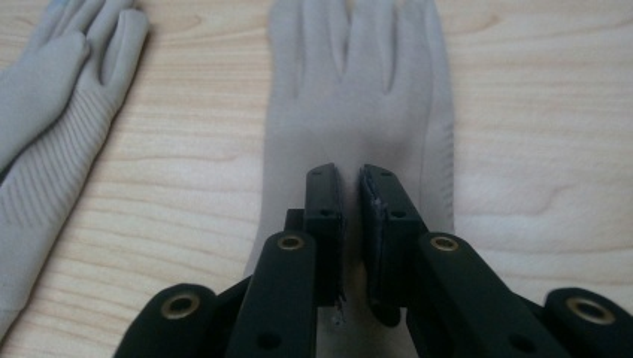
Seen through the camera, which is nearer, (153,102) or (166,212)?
(166,212)

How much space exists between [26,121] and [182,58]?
81 millimetres

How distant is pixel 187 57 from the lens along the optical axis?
0.600ft

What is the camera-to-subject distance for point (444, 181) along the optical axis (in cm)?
11.5

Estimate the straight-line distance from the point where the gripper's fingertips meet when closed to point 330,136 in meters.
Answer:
0.03

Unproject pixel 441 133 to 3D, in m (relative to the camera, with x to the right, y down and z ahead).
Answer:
(0.048, -0.017, 0.125)

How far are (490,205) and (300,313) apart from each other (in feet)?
0.33

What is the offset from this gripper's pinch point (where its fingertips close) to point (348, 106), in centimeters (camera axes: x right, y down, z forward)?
(0.5, -3.8, 2.8)

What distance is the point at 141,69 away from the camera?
0.18 meters

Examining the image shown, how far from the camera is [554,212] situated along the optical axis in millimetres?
119

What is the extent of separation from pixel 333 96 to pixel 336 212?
8.2 cm

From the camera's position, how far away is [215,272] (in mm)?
125

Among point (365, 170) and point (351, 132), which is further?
point (351, 132)

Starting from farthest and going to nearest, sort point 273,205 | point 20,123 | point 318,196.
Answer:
point 20,123 > point 273,205 > point 318,196

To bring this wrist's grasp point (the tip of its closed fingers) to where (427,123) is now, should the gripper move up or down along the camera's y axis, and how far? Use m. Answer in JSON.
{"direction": "up", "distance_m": 0.029}

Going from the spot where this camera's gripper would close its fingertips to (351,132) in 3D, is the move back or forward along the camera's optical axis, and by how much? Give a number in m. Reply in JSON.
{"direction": "forward", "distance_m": 0.019}

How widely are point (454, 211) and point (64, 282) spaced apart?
0.15 metres

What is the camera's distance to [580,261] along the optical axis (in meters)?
0.11

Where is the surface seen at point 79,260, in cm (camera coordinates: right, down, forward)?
(-9.8, 3.4, 13.4)

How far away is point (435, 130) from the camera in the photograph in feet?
0.41

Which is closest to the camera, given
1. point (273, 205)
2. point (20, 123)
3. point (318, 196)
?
point (318, 196)

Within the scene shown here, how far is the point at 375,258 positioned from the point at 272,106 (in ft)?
0.33

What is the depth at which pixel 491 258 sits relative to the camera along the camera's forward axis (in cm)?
11.4

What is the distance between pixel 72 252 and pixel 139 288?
0.04m

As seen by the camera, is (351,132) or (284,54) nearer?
(351,132)

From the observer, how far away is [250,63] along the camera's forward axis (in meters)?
0.17

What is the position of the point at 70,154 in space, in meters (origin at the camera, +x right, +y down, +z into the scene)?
(-0.119, -0.012, 0.157)
